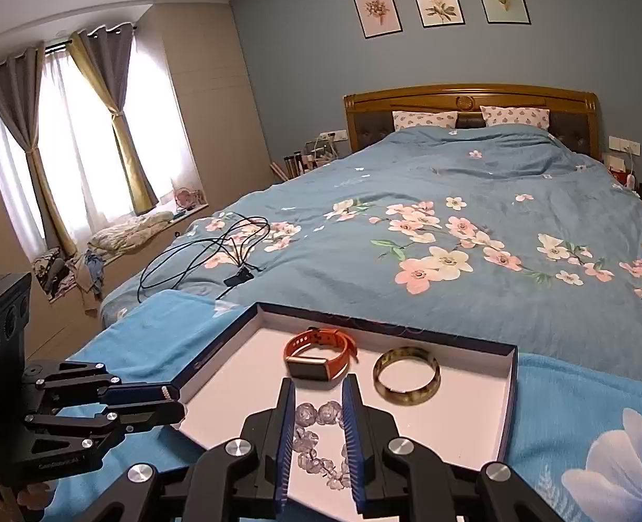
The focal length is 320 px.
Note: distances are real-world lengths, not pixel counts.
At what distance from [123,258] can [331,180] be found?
1507mm

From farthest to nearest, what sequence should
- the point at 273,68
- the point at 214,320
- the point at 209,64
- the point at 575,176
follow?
1. the point at 273,68
2. the point at 209,64
3. the point at 575,176
4. the point at 214,320

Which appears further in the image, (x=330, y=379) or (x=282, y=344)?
(x=282, y=344)

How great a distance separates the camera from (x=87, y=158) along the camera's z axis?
1.889 meters

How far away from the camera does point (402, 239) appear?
61.0 cm

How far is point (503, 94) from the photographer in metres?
1.564

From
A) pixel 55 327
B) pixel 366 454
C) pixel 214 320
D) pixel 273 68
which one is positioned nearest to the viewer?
pixel 366 454

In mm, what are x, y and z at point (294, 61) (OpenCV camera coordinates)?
(-209, -1698, 2324)

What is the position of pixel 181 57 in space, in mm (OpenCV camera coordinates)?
(-1088, -1688, 2030)

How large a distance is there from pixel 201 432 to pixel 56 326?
199.8 cm

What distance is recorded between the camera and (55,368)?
174 millimetres

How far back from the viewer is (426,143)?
5.483 feet

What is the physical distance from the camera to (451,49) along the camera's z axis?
166.9cm

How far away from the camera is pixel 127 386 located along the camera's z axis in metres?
0.179

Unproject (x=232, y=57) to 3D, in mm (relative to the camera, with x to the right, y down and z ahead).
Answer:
(-775, -1887, 2416)

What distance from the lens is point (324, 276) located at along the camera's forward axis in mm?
575

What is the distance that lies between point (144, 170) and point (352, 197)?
2.078m

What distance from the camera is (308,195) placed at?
122.4 cm

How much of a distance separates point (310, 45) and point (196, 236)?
2023mm

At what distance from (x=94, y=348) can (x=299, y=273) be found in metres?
0.397

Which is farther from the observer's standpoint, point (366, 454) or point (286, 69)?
point (286, 69)

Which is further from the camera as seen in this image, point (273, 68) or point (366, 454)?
point (273, 68)

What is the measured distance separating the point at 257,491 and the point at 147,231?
2.337 m
